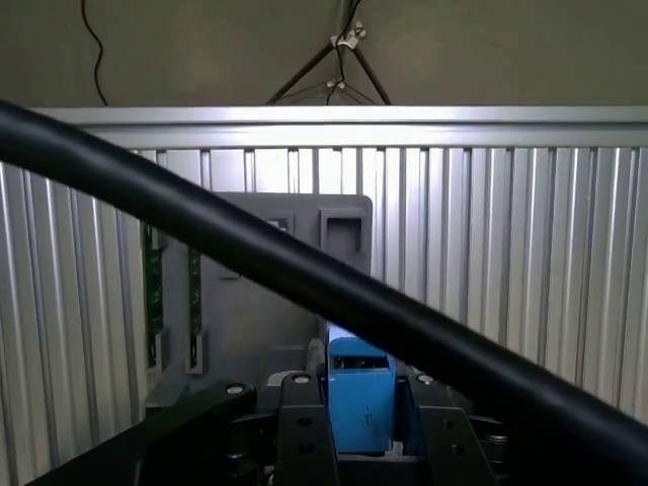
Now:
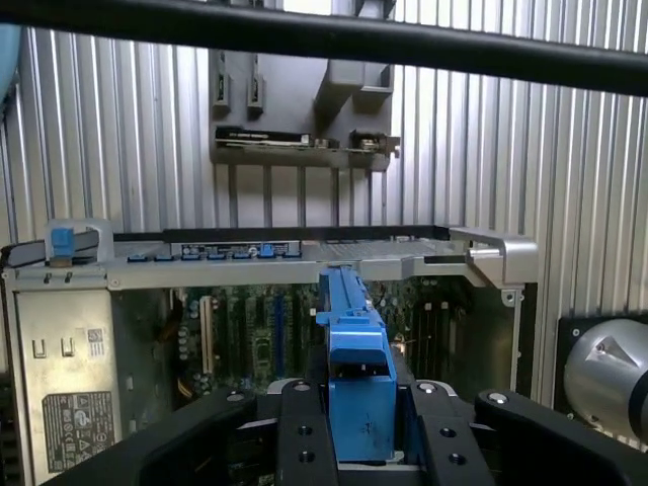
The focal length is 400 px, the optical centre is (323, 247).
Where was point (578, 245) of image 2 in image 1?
out of view
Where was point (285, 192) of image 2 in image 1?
hidden
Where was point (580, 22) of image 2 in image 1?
[613, 233]
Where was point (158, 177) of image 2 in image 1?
[91, 432]
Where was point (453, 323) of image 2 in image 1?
out of view
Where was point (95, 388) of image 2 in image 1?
out of view
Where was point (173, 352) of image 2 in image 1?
out of view
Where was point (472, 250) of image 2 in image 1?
out of view
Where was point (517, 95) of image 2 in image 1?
[530, 325]
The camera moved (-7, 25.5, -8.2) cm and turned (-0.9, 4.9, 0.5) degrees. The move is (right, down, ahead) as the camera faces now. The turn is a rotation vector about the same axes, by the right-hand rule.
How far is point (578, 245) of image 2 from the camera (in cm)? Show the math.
In image 1: out of view, so can't triangulate
Depth by eye ~ 51.9 cm
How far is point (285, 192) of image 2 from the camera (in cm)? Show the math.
In image 1: hidden, so can't triangulate
Depth by eye ~ 46.7 cm
